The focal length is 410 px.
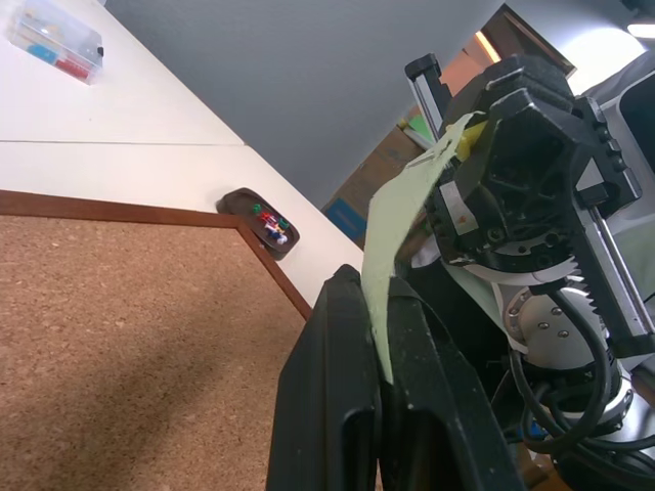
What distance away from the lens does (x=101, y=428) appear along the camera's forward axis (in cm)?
16.3

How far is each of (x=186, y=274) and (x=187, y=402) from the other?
3.91 inches

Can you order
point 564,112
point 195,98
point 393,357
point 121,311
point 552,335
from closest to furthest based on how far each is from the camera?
point 393,357
point 564,112
point 121,311
point 552,335
point 195,98

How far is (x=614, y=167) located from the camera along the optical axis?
120 millimetres

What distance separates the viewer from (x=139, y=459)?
0.540 ft

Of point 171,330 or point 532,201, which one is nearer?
point 532,201

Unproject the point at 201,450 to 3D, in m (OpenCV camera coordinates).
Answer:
(-0.058, 0.093, 0.186)

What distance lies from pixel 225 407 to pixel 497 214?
0.17 meters

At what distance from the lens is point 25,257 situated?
0.20 meters

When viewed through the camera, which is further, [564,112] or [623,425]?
[623,425]

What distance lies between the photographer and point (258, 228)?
41.8 cm

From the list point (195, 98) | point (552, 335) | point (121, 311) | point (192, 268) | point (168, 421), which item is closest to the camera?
point (168, 421)

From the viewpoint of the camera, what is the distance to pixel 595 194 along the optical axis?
0.12 metres

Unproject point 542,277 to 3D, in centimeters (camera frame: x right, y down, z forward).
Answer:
(7.8, 1.0, 14.5)

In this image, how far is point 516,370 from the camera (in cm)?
24.9

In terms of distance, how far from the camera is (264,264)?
0.36m

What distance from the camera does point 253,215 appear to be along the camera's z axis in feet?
1.41

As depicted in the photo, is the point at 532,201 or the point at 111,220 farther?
the point at 111,220

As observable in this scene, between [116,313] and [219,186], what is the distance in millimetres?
263

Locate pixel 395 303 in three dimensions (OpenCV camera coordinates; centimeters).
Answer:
(1.3, 1.0, 7.4)

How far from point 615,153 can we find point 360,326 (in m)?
0.11
